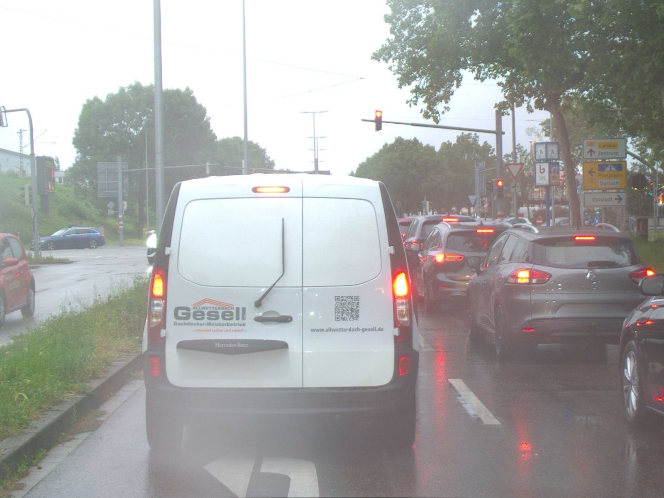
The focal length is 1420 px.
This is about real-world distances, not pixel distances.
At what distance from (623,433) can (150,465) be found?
7175mm

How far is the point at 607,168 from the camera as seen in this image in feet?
153

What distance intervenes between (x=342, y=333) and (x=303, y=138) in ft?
3.98

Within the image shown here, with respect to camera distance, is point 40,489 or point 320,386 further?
point 320,386

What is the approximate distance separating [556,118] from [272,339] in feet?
129

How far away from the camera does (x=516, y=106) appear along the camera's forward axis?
56782 mm

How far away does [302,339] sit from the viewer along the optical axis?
343 inches

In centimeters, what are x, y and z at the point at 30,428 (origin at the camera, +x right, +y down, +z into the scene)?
(-194, 115, 914)

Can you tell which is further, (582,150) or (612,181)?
(582,150)

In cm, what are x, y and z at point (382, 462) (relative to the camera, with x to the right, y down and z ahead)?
(31, 130, 872)

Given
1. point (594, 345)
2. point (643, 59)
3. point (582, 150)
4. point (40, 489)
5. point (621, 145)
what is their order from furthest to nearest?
1. point (582, 150)
2. point (621, 145)
3. point (643, 59)
4. point (594, 345)
5. point (40, 489)

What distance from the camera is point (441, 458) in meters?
8.68

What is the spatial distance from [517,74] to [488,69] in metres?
8.65

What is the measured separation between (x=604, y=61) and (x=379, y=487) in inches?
1353

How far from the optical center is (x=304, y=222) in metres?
8.73

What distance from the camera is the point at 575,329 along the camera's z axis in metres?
14.5

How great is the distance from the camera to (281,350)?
862 centimetres

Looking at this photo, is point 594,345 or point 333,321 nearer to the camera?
point 333,321

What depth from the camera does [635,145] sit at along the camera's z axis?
4657 cm

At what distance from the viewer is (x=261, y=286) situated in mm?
8681

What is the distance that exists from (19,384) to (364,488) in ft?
12.5

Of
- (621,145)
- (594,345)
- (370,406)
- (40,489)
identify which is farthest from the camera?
(621,145)

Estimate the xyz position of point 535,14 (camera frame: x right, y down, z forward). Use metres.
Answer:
(4.63, -5.28, 32.26)
